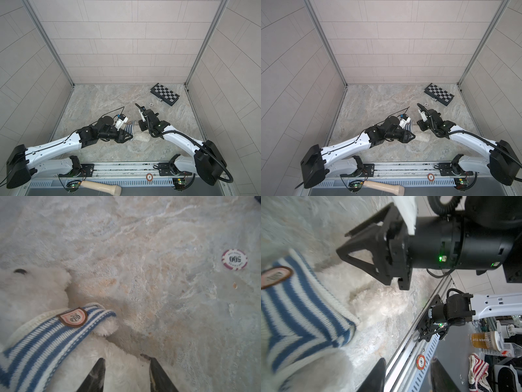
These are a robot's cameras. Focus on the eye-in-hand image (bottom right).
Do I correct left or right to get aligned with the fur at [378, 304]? Left
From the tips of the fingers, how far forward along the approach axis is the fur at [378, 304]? 10.6 centimeters
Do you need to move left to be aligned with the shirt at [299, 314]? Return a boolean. True
